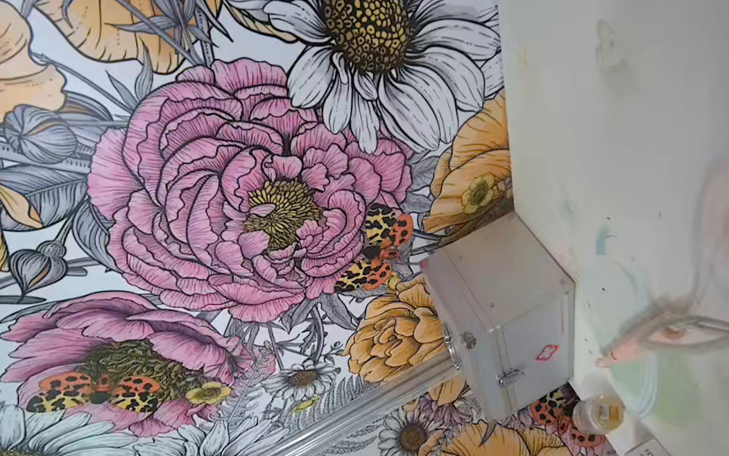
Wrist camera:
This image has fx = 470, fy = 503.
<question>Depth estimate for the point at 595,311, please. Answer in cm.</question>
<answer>roughly 53.9 centimetres</answer>
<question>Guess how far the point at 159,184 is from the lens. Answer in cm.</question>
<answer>roughly 53.2 centimetres</answer>
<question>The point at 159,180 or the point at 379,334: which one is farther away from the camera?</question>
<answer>the point at 379,334</answer>
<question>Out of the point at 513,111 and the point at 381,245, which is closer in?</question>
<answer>the point at 513,111</answer>
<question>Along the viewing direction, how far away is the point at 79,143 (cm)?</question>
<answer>roughly 48.6 centimetres</answer>
